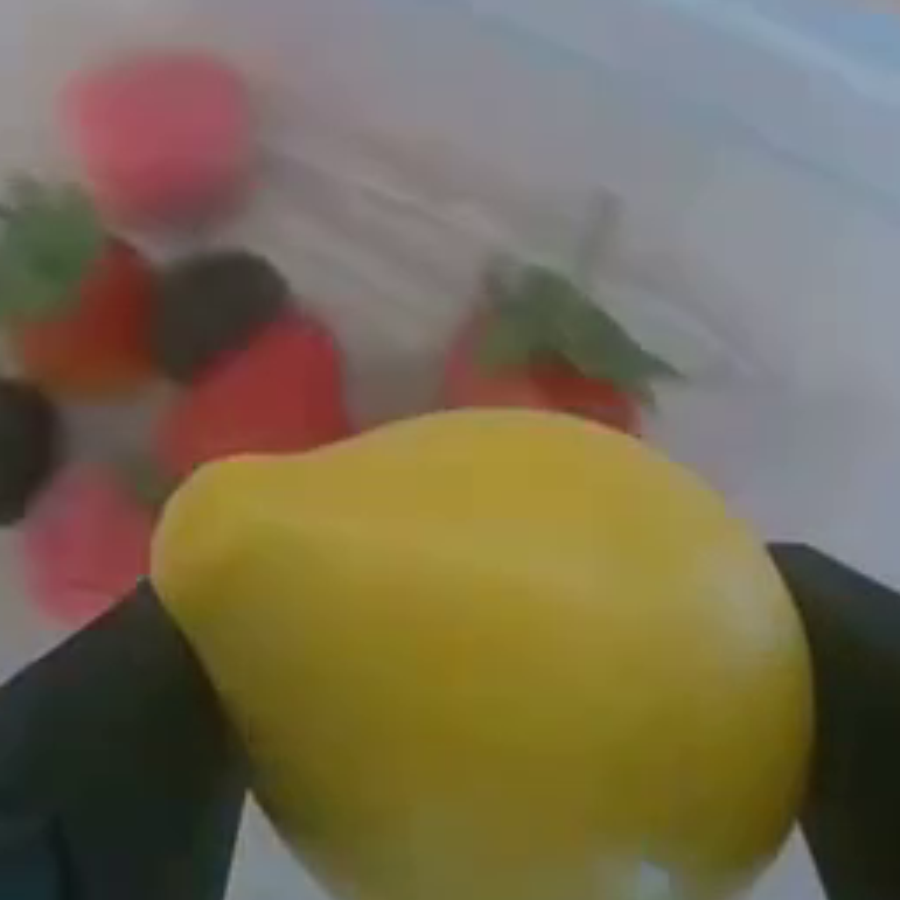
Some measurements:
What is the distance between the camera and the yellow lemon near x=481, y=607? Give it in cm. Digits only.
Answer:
7.9
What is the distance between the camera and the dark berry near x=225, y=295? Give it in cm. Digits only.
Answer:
17.5
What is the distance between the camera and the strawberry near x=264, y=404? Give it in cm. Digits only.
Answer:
17.1
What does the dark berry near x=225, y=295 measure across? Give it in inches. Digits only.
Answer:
0.9
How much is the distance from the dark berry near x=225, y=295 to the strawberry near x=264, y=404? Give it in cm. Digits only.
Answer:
1.8
